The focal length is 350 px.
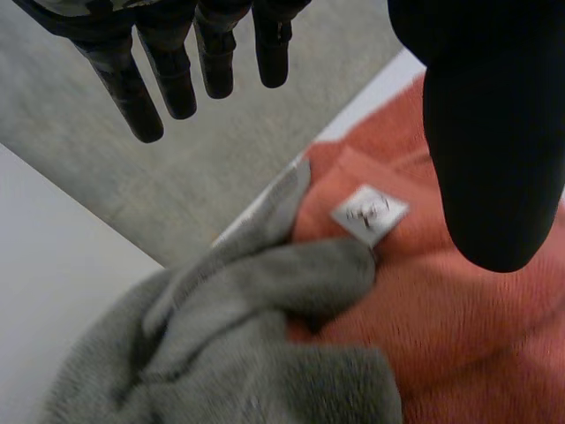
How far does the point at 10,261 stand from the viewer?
291mm

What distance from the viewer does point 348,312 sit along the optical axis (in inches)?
7.20

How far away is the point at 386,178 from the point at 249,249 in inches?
4.19

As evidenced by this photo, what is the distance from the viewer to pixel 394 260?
0.615ft

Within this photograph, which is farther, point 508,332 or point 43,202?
point 43,202

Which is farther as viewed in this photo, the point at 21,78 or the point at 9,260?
the point at 21,78

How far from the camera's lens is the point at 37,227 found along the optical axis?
0.356m

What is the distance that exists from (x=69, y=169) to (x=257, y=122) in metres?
0.269

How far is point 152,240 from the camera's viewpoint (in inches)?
20.66

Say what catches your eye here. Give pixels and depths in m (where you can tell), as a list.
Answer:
- small white label [370,213]: 0.212 m
- grey cloth [248,336]

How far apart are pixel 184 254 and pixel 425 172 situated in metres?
0.418

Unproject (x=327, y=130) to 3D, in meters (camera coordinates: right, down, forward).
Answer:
(0.068, -0.130, 0.533)

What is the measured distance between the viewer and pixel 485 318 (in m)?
0.138

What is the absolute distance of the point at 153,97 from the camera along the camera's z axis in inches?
18.65

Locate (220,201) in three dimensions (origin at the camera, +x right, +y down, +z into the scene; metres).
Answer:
(-0.098, -0.020, 0.538)

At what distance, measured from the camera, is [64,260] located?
0.347 m

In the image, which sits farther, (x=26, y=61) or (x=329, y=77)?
(x=329, y=77)
